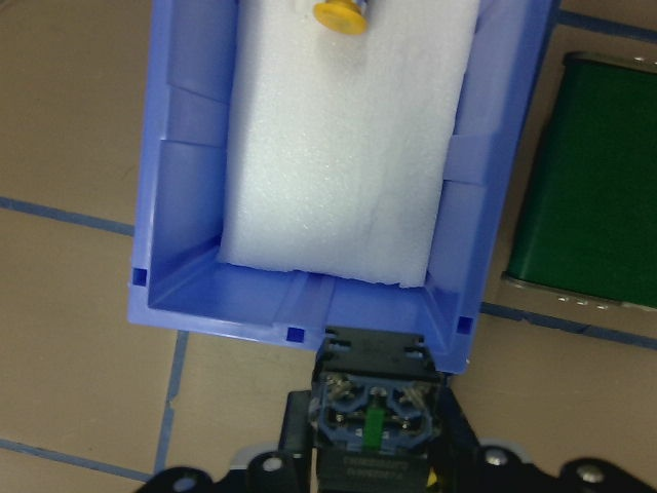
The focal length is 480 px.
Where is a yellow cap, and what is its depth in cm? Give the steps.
Position in the image: (341, 15)
Opposite edges: (315, 17), (362, 17)
Span in pixels = 362 - 315 = 47 px
Real span ≈ 3.4 cm
Depth = focal length * real span / span in pixels = 480 * 3.4 / 47 = 34.7 cm
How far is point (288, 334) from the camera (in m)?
0.29
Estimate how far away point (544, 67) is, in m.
0.38
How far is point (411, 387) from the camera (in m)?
0.14
